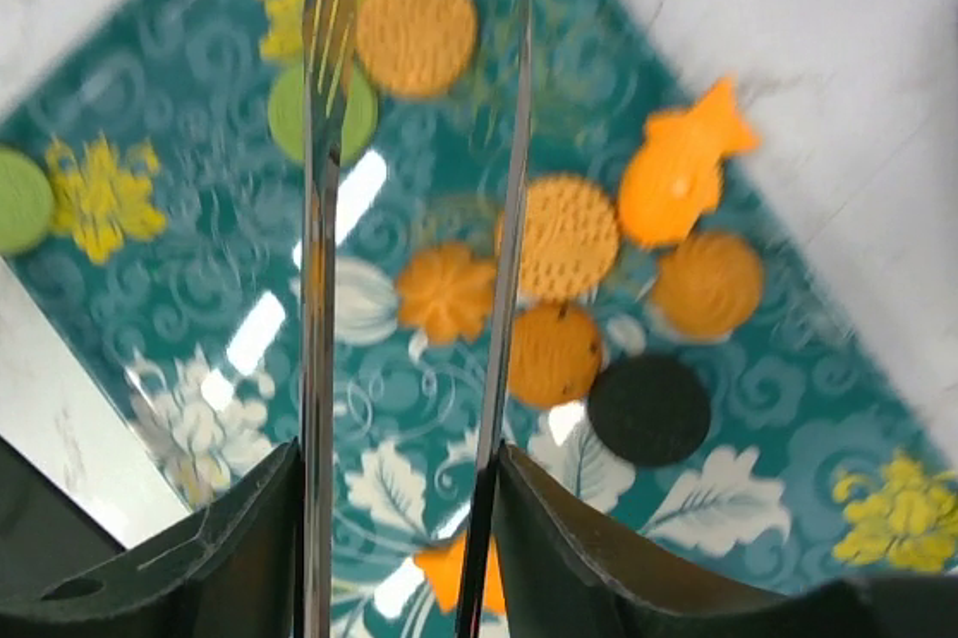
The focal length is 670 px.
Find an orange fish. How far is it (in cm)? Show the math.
Position in the image: (685, 168)
Edges: (644, 134), (722, 188)
Span in the image = sqrt((722 - 644)^2 + (188 - 134)^2) = 95 px
Actual span ≈ 3.4 cm
Distance from the camera = focal length * actual span / span in the image = 670 * 3.4 / 95 = 24.0 cm
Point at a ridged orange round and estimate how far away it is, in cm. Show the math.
Position in the image: (412, 28)
Edges: (358, 23), (476, 37)
Span in the image = sqrt((476 - 358)^2 + (37 - 23)^2) = 119 px
Actual span ≈ 4.6 cm
Distance from the camera = focal length * actual span / span in the image = 670 * 4.6 / 119 = 25.9 cm
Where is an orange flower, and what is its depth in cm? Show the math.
Position in the image: (445, 290)
Edges: (446, 244), (446, 342)
Span in the image = 342 - 244 = 98 px
Actual span ≈ 4.0 cm
Distance from the camera = focal length * actual span / span in the image = 670 * 4.0 / 98 = 27.3 cm
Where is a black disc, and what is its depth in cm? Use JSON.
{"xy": [649, 412], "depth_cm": 26.3}
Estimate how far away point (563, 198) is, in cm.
25.8
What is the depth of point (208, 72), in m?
0.282
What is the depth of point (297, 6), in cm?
27.3
